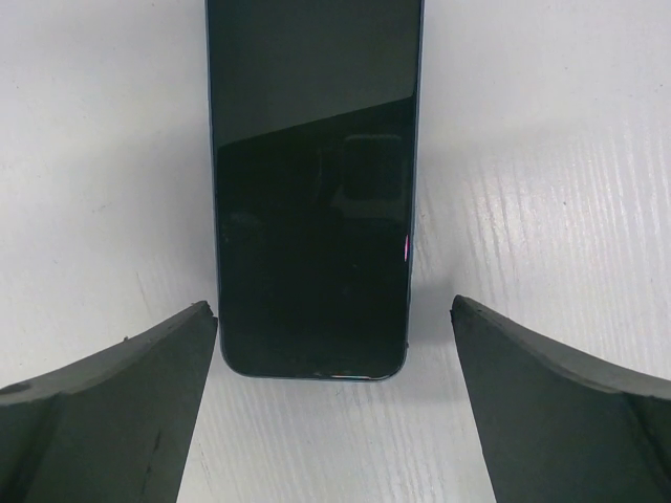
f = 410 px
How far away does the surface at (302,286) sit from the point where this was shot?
Somewhere near 15cm.
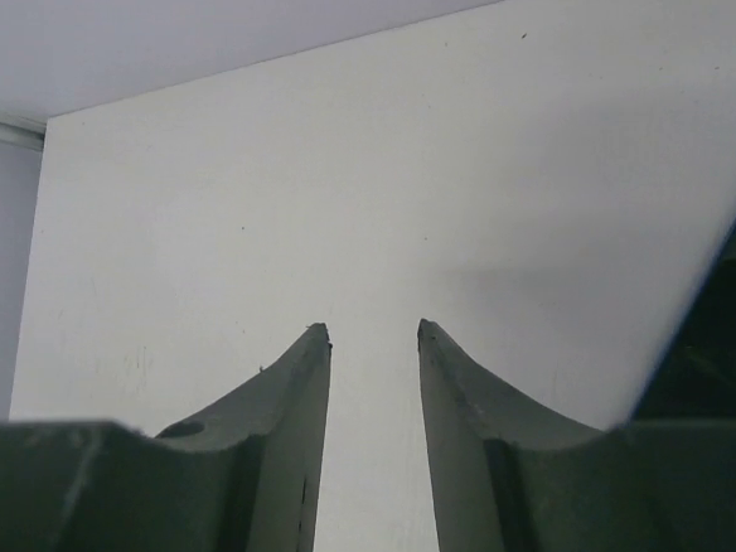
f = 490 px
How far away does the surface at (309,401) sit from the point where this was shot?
Somewhere near 11cm.
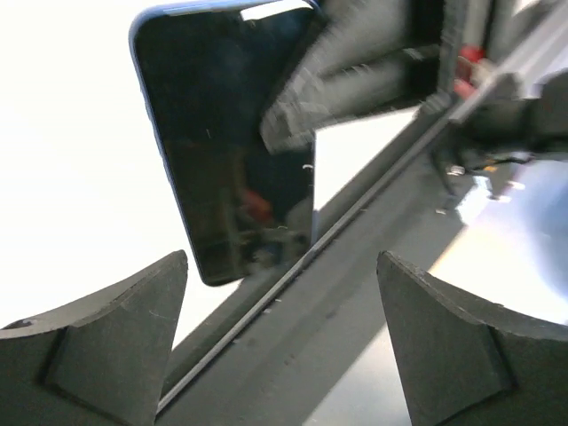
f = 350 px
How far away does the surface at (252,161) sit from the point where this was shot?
Somewhere near 16cm.
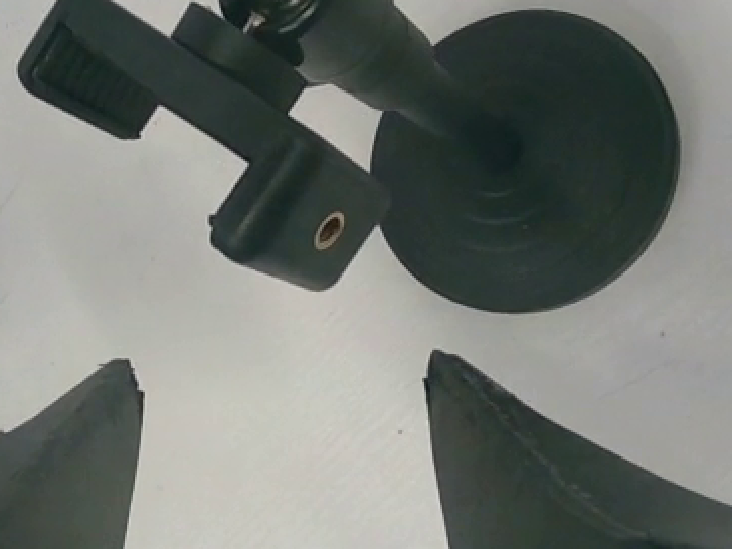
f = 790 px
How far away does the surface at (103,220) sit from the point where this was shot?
Somewhere near 39cm.
